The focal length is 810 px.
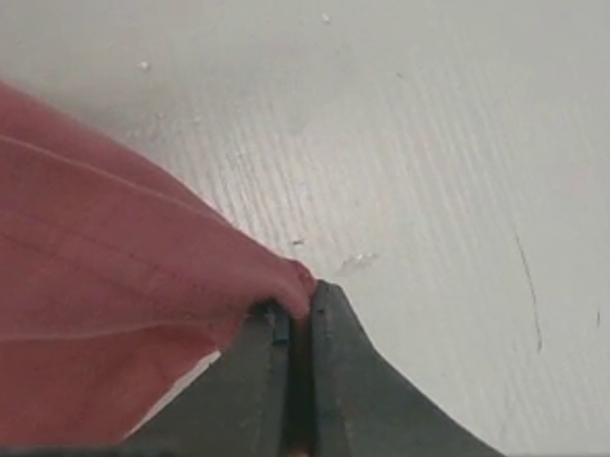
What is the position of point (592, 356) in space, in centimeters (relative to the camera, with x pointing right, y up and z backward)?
(11.7, -5.2, -32.8)

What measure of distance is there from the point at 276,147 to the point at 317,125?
1.8 centimetres

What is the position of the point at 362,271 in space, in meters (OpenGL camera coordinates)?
(0.022, -0.016, -0.307)

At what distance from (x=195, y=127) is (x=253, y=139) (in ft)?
0.07

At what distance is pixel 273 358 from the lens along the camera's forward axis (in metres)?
0.11

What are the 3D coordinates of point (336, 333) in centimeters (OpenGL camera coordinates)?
(0.4, -1.5, -11.6)

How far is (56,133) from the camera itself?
274 millimetres

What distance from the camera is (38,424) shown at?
10.85 inches

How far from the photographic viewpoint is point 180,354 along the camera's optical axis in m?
0.29

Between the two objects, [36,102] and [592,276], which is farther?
[592,276]

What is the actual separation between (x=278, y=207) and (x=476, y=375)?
102 mm

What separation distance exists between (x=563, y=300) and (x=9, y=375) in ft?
0.69

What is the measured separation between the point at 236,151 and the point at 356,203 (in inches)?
1.95

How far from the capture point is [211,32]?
0.968 ft

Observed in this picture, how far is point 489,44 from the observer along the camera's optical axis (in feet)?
1.04

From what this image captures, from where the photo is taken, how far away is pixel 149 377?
0.28 m

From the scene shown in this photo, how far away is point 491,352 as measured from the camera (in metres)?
0.32

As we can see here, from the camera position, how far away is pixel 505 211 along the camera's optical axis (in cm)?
32.0

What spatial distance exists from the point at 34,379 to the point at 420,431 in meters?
0.22
